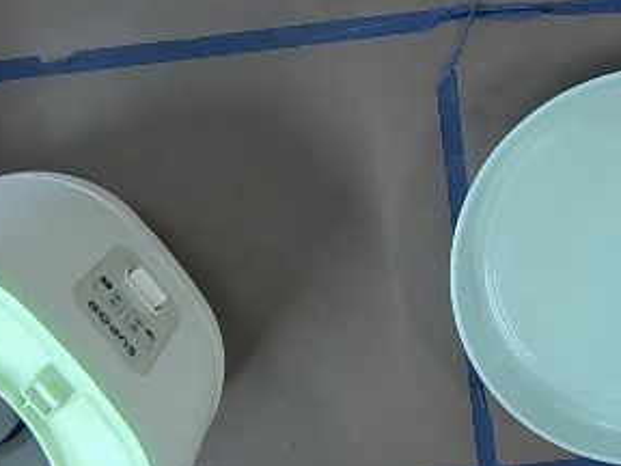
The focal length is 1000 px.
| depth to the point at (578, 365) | 498 millimetres. |
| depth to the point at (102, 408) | 363 millimetres. |
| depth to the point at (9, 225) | 405 millimetres. |
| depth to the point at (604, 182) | 469 millimetres. |
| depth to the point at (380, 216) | 497 millimetres. |
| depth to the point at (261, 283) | 515 millimetres. |
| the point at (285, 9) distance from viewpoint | 472 millimetres. |
